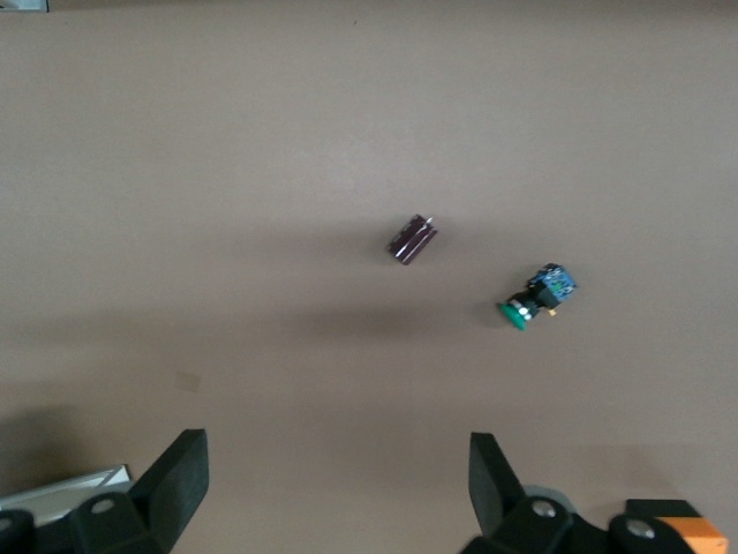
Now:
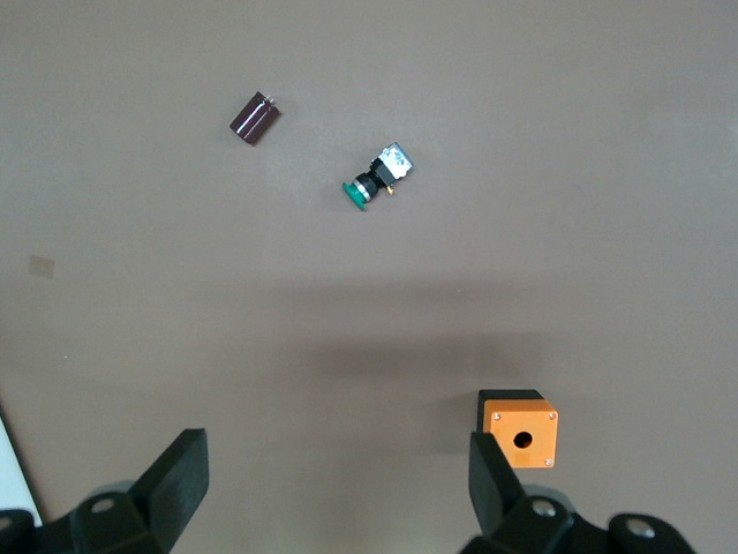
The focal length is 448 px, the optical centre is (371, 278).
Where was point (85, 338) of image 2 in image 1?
[229, 449]
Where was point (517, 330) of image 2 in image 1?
[669, 442]
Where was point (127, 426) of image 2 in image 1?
[267, 532]
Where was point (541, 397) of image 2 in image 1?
[697, 514]
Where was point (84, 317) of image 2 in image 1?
[229, 430]
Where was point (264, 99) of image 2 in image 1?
[425, 223]
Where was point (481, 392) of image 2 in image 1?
[629, 502]
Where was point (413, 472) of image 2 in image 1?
out of view
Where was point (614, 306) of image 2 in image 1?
out of view
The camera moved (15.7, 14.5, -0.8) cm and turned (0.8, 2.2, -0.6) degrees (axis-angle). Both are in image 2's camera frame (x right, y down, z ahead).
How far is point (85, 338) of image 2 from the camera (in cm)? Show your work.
In image 1: (229, 449)
Lens distortion: small
With the camera's turn undone = (229, 449) rotated by (-0.8, -2.2, 0.6) degrees = (207, 457)
Disparity in x = 207 - 85 = 122 px
Pixels from centre = 207 - 371 = -164 px
Depth = (focal length * move right - pixels from centre * move ahead) / disparity = (448 * 15.7 - (-164) * (-0.8)) / 122 = (7033.6 - 131.2) / 122 = 6902.4 / 122 = 56.6 cm
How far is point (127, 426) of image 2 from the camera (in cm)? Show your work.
In image 1: (267, 532)
Lens distortion: small
With the camera's turn undone = (267, 532) rotated by (-0.8, -2.2, 0.6) degrees = (245, 542)
Disparity in x = 245 - 127 = 118 px
Pixels from centre = 245 - 371 = -126 px
Depth = (focal length * move right - pixels from centre * move ahead) / disparity = (448 * 15.7 - (-126) * (-0.8)) / 118 = (7033.6 - 100.8) / 118 = 6932.8 / 118 = 58.8 cm
